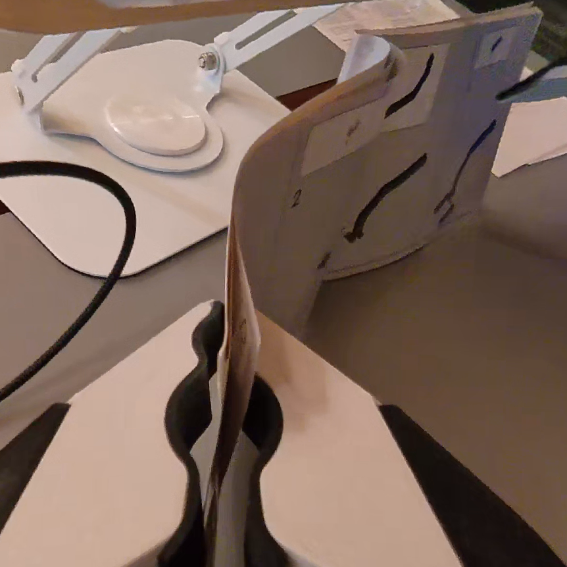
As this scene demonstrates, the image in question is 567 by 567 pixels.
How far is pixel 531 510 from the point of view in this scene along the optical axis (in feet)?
0.828

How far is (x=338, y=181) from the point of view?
0.215 metres

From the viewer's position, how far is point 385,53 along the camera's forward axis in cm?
21.2

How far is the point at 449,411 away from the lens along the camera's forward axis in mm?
276

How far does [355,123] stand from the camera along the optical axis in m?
0.203

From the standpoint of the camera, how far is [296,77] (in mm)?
462

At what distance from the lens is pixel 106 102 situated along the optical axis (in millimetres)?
338

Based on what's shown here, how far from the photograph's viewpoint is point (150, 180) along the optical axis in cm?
31.2

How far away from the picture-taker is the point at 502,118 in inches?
12.87
